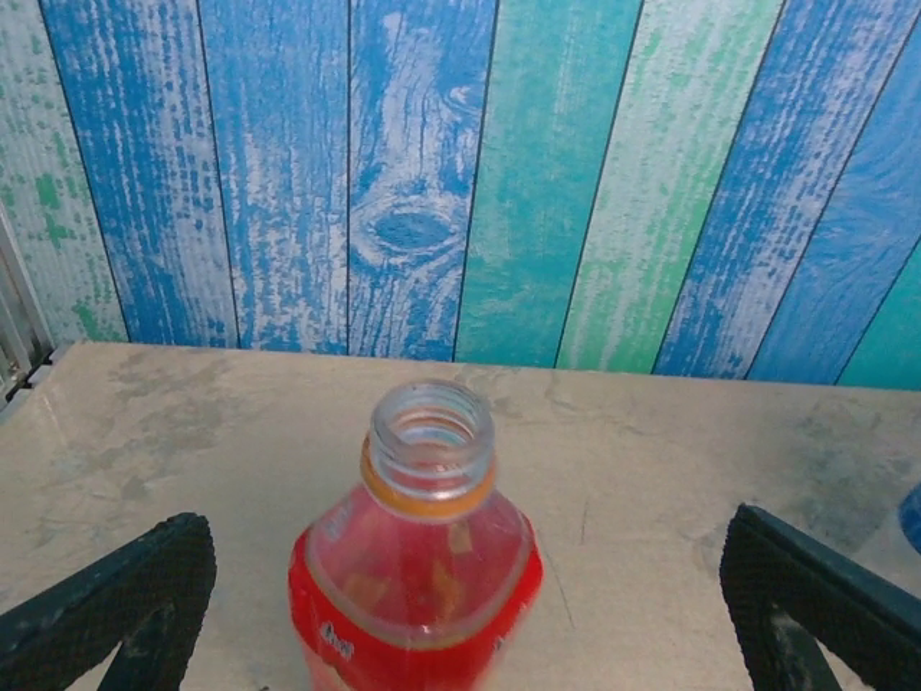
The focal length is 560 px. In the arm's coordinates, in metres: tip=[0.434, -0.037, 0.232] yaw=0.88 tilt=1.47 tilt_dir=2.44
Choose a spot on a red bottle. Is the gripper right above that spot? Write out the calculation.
Red bottle: at (419, 577)
Spot straight below the gripper: (440, 690)
Gap right in the picture ≈ -0.006 m
Gap up in the picture ≈ 0.017 m
Picture right, in the arm's axes = (cos(yaw), sin(yaw)) = (cos(0.88), sin(0.88)) = (0.637, 0.771)
Picture up, in the arm's axes = (-sin(yaw), cos(yaw)) = (-0.771, 0.637)
Move = gap right × picture right + gap up × picture up = -0.006 × (0.637, 0.771) + 0.017 × (-0.771, 0.637) = (-0.017, 0.006) m
Goal = tip + move = (0.434, -0.037) + (-0.017, 0.006) = (0.417, -0.031) m
Length of the move = √((-0.017)² + 0.006²) = 0.018 m
Lined up (within 0.02 m)? 0.018 < 0.02, so yes
